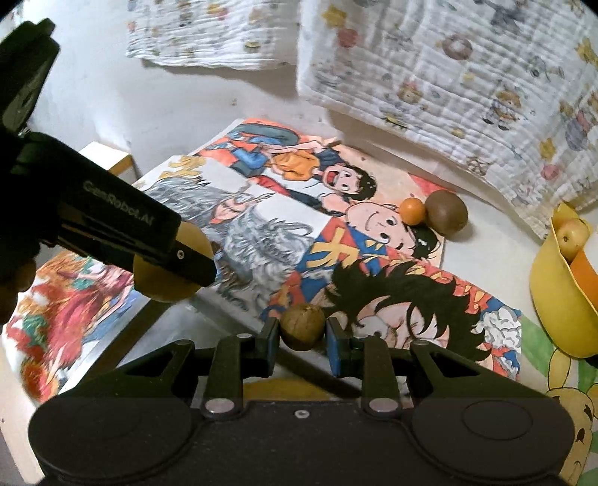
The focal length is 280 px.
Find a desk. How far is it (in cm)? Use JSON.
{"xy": [486, 243], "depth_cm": 33.2}
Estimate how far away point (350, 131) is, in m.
0.378
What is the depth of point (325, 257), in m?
0.291
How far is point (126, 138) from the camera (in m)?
0.771
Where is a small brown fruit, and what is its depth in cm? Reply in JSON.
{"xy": [303, 326], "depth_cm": 12.7}
